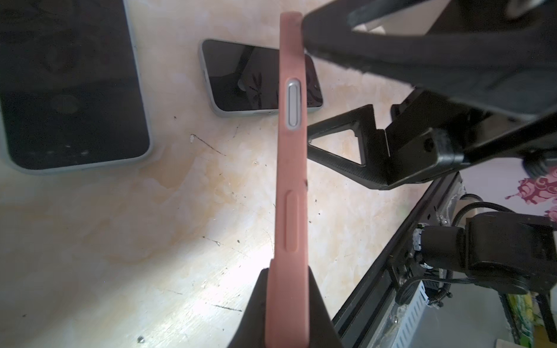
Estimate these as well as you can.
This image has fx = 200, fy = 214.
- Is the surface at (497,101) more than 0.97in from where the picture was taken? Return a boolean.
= True
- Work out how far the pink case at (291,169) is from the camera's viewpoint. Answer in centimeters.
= 6.7
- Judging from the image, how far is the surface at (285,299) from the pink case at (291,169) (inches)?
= 1.4
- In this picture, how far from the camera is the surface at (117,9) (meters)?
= 0.153
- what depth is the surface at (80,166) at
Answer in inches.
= 5.3
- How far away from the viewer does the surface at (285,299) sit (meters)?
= 0.057
